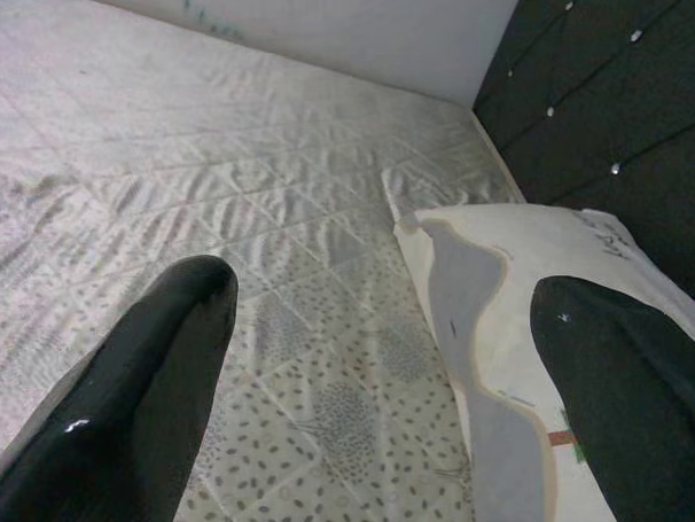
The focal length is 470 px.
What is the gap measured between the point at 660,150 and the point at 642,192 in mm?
61

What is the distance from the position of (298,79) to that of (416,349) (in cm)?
82.2

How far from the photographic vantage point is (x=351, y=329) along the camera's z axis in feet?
1.841

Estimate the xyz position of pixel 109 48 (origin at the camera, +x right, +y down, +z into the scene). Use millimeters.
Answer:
(-497, -443, 980)

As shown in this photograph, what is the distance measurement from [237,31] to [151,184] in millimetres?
755

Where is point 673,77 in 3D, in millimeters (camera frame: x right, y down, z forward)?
(466, -262, 655)

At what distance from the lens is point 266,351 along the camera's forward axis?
499 millimetres

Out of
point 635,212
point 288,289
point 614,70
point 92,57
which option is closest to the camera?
point 288,289

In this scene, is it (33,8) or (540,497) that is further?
(33,8)

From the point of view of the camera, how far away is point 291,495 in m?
0.396

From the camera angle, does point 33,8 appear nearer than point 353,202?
No

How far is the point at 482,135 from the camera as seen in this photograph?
1.173 metres

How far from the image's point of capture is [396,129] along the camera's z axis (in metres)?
1.069

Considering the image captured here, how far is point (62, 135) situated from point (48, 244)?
0.255 m

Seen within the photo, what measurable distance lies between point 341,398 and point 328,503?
10.6 centimetres

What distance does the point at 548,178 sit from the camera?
895mm

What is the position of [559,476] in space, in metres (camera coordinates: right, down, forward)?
(0.160, 0.163, 0.349)

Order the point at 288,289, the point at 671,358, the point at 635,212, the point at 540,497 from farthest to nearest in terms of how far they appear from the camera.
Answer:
the point at 635,212 > the point at 288,289 > the point at 540,497 > the point at 671,358

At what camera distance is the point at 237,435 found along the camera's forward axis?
421 millimetres

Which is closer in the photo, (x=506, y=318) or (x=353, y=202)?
(x=506, y=318)

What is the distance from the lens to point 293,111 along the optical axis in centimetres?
98.8

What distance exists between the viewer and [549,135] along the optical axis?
917mm

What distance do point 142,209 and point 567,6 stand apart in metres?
0.911
